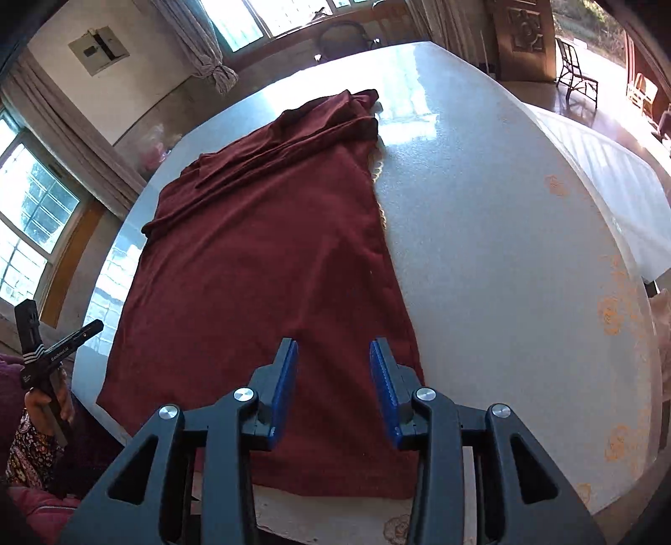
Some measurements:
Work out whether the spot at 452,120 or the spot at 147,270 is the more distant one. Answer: the spot at 147,270
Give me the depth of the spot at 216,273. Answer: about 273 millimetres
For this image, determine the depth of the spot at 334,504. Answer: about 142 millimetres
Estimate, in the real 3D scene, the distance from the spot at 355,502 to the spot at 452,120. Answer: about 434 millimetres
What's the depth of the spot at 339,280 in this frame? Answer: about 210 millimetres
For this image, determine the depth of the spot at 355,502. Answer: about 139 millimetres
